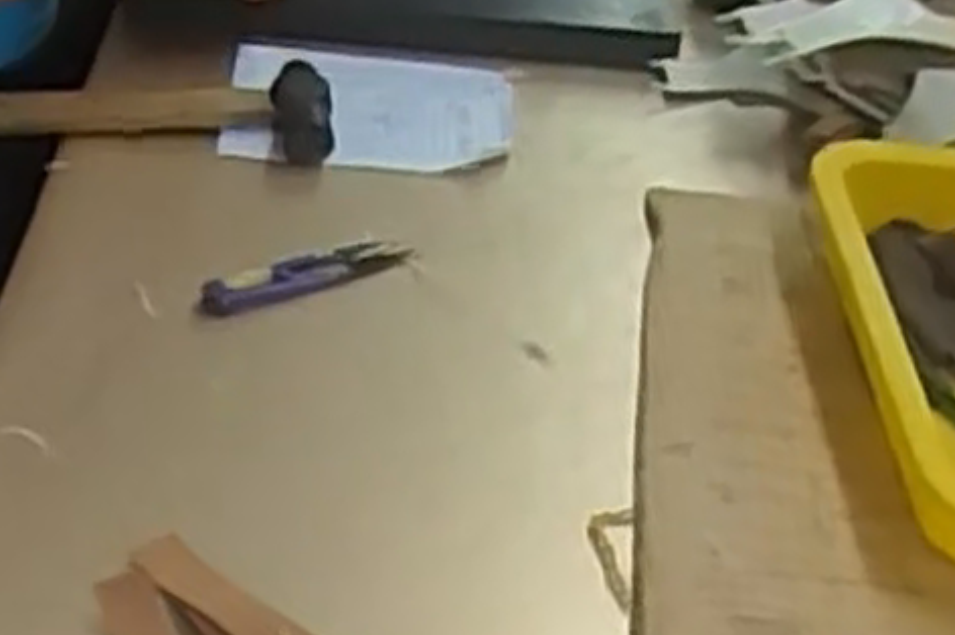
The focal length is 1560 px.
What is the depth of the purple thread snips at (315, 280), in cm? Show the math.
Edge pixels: (195, 308), (407, 248)
Actual size ≈ 9.6 cm
Size in pixels = √((407 − 195)² + (308 − 248)²) = 220 px
Distance = focal length × actual size / size in pixels = 1560 × 9.6 / 220 = 68.1 cm
